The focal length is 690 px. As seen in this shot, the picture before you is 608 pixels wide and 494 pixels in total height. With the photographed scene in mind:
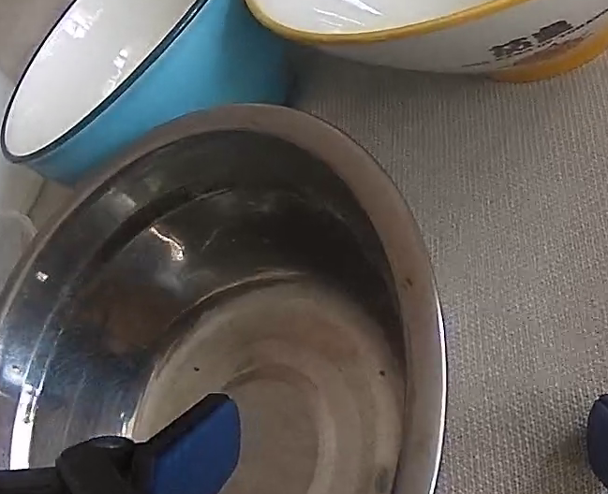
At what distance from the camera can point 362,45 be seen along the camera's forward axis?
16.1 cm

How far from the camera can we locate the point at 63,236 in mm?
191

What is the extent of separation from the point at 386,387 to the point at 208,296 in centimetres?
6.2

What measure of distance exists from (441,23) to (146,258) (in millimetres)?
103

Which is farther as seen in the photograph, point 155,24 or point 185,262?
point 155,24

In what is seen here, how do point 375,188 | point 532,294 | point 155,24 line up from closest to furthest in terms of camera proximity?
1. point 375,188
2. point 532,294
3. point 155,24

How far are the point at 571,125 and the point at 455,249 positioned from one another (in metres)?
0.050

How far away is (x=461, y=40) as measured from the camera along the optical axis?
15.3 centimetres

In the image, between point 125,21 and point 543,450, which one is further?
point 125,21

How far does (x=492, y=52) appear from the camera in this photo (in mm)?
160

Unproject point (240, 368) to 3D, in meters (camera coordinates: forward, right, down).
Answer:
(0.187, -0.018, 0.032)

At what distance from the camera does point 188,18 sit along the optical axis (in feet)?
0.678

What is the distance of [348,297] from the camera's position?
0.560ft

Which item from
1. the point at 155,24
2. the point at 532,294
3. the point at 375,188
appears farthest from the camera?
the point at 155,24

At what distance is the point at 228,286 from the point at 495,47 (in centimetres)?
9.5

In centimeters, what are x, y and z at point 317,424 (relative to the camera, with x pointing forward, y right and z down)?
(16.8, 0.3, 4.3)

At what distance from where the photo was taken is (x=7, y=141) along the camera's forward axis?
0.266 metres

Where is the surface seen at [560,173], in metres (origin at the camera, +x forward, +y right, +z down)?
(0.186, 0.071, -0.021)

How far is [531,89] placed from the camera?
0.676 feet

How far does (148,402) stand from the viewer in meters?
0.200

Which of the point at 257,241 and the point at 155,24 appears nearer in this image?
the point at 257,241

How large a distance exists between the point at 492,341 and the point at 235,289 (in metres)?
0.070

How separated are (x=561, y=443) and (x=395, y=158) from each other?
0.358 ft
